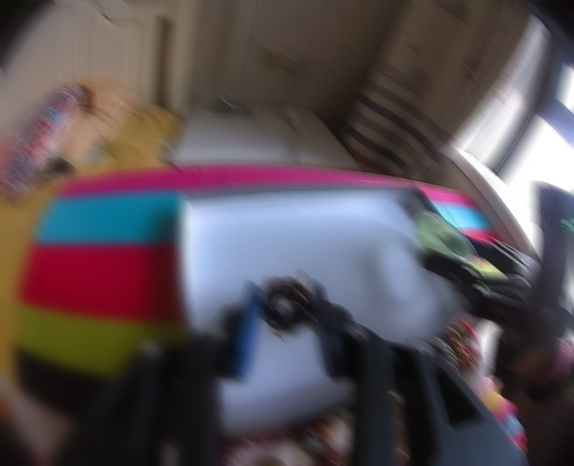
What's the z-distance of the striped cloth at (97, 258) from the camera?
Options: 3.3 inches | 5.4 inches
5.4 inches
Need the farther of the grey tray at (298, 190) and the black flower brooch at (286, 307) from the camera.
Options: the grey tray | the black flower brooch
the grey tray
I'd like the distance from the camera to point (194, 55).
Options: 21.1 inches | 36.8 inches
21.1 inches
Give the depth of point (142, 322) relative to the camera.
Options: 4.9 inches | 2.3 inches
4.9 inches
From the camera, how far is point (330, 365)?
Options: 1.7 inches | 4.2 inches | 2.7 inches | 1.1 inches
2.7 inches
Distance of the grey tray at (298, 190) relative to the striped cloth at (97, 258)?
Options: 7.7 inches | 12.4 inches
7.7 inches
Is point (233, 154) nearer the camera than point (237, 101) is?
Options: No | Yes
Yes
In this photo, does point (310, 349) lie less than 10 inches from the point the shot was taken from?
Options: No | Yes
Yes
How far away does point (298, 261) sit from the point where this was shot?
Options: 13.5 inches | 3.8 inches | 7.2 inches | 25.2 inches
7.2 inches
